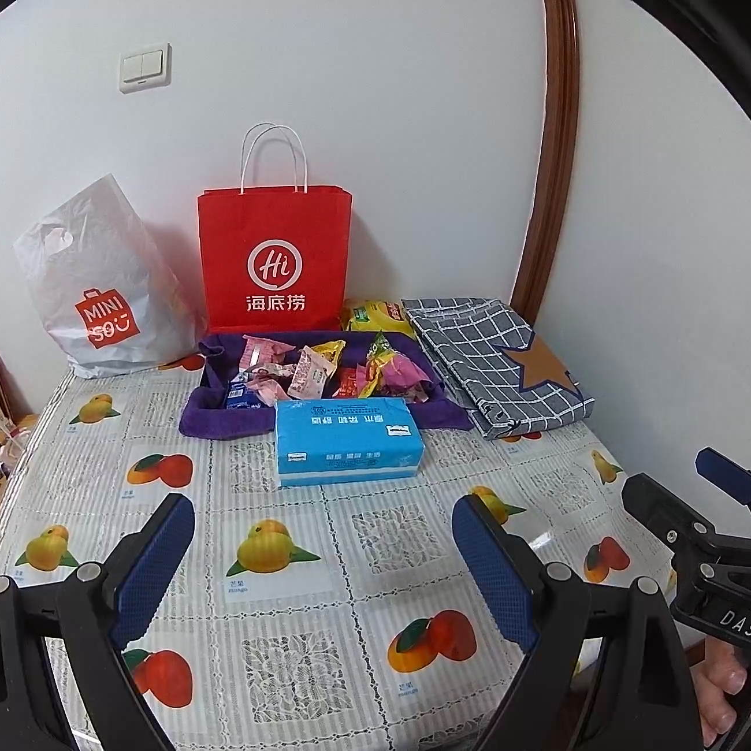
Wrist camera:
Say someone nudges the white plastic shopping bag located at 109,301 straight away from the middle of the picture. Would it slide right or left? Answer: Left
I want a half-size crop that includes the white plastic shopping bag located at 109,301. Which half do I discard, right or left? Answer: Right
